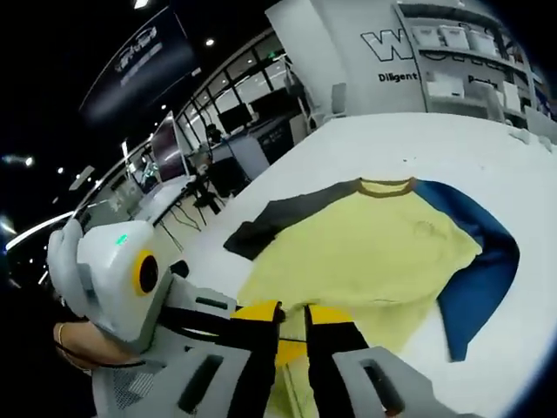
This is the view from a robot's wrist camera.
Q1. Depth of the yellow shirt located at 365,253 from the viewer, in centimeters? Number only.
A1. 24.5

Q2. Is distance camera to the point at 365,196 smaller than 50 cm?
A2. Yes

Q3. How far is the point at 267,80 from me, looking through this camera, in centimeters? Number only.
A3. 290.8

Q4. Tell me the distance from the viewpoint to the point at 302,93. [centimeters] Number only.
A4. 206.2

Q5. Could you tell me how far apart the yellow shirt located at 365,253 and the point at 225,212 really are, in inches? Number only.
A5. 16.9

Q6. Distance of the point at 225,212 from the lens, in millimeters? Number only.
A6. 540

